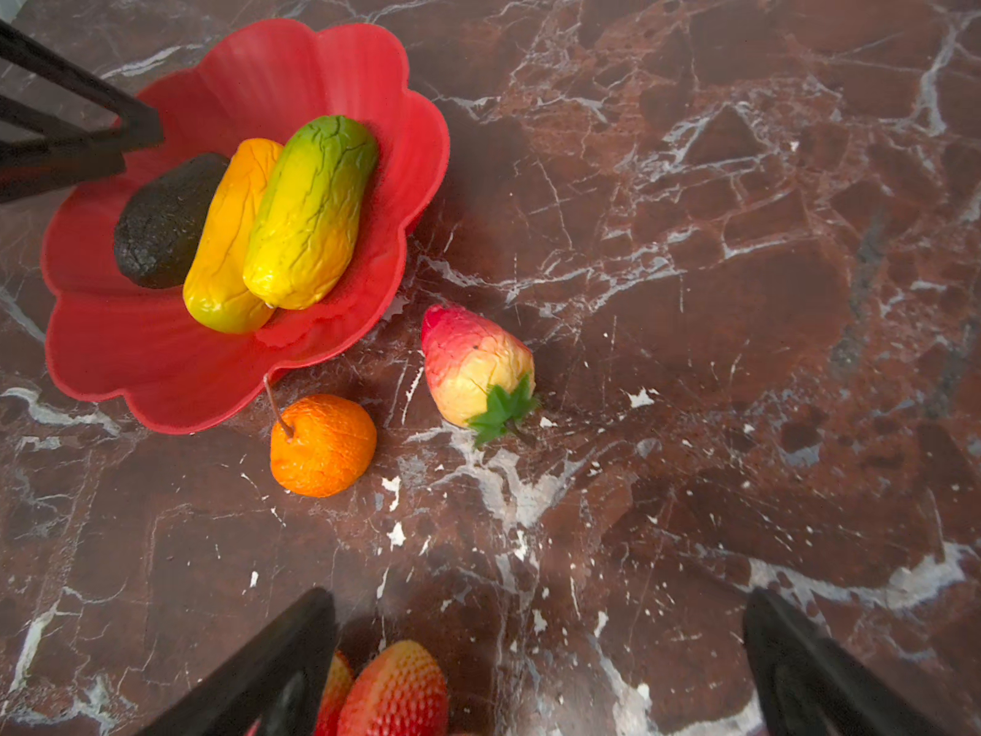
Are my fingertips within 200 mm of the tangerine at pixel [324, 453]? Yes.
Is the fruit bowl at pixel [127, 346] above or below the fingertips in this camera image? Above.
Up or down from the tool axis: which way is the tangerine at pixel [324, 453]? down
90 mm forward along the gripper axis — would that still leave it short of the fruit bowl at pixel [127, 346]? Yes.
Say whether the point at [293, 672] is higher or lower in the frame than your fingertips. Lower.
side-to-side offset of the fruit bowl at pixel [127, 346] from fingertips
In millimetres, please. left by 235
